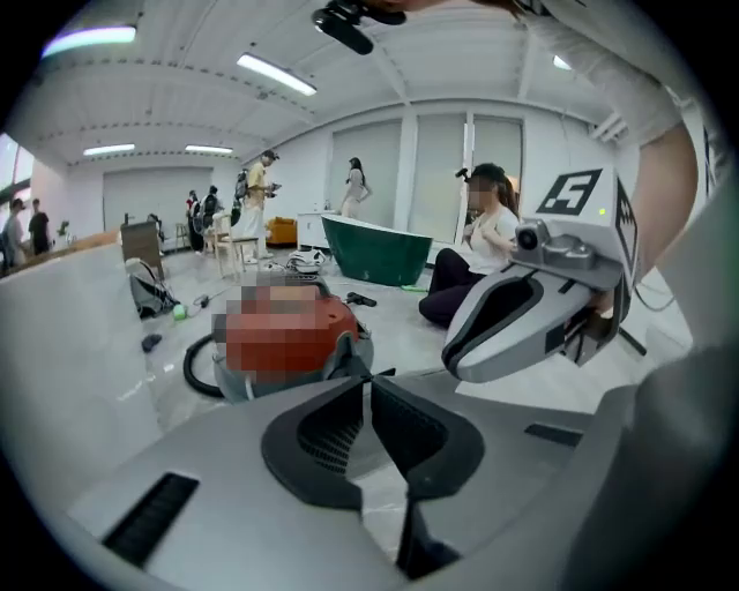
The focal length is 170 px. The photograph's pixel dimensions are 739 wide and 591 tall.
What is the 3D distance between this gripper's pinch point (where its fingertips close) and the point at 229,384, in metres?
0.257

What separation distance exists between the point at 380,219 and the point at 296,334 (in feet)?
10.177

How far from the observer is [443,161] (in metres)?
2.205

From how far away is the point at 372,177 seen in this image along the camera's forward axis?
2.820 meters

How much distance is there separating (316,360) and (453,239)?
282.5 centimetres

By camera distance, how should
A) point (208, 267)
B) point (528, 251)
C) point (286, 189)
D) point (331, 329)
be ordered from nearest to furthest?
point (528, 251)
point (331, 329)
point (208, 267)
point (286, 189)

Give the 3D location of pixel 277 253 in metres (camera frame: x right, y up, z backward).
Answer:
(-1.740, 0.762, -3.111)

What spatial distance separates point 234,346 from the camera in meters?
0.189

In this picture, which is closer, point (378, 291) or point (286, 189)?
point (378, 291)

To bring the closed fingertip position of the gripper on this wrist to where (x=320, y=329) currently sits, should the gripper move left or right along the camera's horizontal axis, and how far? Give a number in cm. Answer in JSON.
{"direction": "left", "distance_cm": 6.7}

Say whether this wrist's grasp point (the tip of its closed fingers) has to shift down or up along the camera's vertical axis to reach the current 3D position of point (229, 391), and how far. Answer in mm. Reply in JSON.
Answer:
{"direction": "down", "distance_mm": 105}

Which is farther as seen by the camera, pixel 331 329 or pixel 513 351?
pixel 331 329

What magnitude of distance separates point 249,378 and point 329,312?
5.65 inches

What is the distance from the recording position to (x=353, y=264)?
179.2 centimetres

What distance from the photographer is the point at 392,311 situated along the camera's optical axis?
1.226 m

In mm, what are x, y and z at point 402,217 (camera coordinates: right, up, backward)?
(567, 1232, -2693)

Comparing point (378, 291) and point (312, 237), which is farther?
point (312, 237)

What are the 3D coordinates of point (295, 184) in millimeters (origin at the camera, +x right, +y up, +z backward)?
(-1702, 2550, -3526)

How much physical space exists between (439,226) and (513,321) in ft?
9.396

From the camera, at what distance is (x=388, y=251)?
158.5 cm

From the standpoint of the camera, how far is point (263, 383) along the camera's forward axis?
19.2 centimetres

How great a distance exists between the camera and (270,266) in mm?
2061

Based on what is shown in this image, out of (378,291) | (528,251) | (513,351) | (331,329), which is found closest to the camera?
(513,351)

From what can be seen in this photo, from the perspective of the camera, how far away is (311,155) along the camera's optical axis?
10.267 feet

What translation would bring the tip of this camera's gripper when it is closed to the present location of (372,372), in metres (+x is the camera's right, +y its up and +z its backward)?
(0.011, -0.281, -0.581)

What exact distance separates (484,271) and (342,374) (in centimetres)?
98.5

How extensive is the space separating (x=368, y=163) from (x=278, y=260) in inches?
93.26
